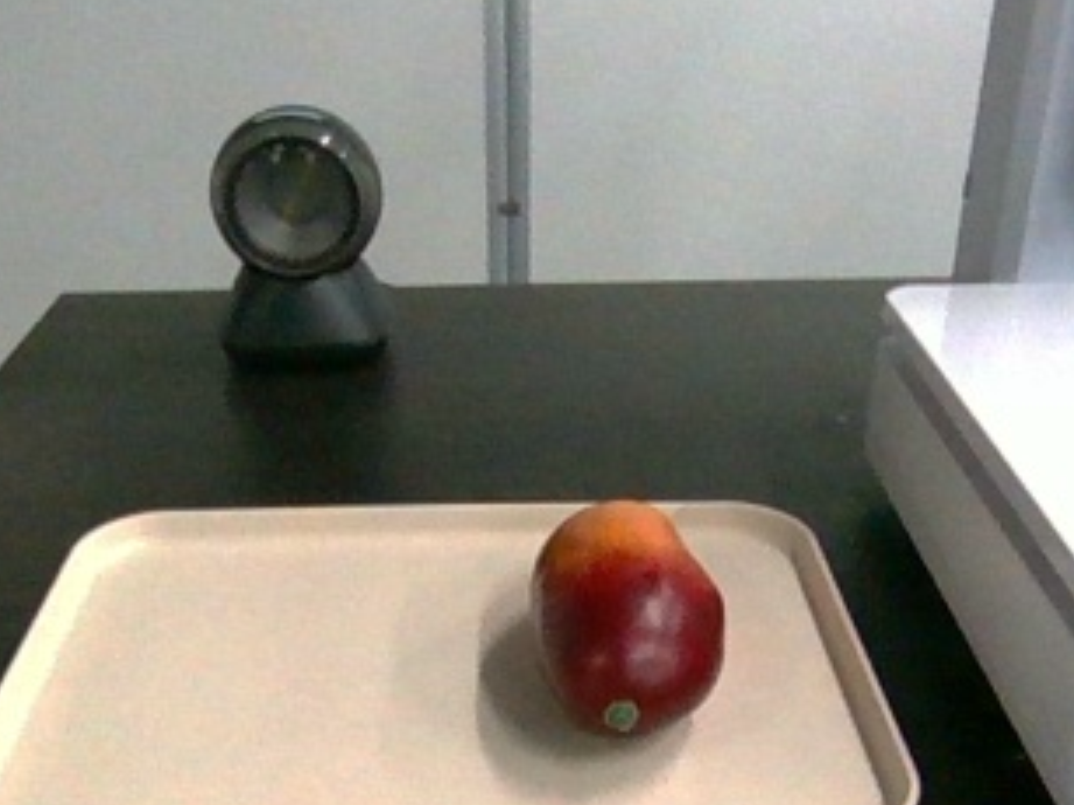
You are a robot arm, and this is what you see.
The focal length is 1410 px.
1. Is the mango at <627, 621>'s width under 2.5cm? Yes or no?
No.
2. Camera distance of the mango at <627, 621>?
Roughly 44.6cm.
